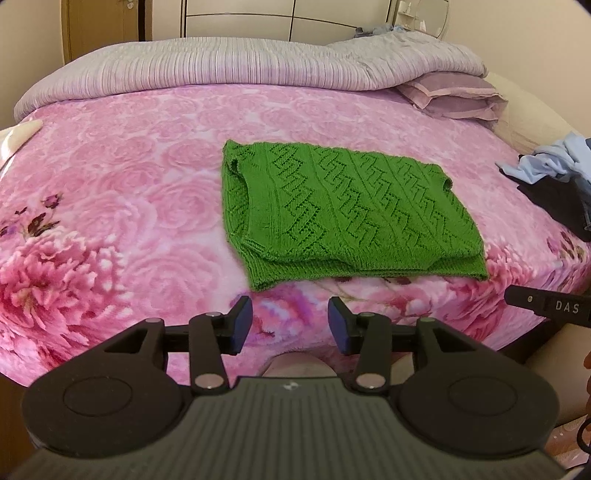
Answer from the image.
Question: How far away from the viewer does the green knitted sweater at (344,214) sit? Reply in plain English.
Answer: Measured from the camera, the green knitted sweater at (344,214) is 33.3 cm away.

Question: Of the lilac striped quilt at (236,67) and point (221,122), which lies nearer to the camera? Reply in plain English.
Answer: Comparing how far the lilac striped quilt at (236,67) and point (221,122) are from the camera, the nearer is point (221,122).

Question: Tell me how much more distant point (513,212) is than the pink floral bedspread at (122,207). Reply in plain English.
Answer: The camera's distance to point (513,212) is greater than its distance to the pink floral bedspread at (122,207) by 12.5 cm.

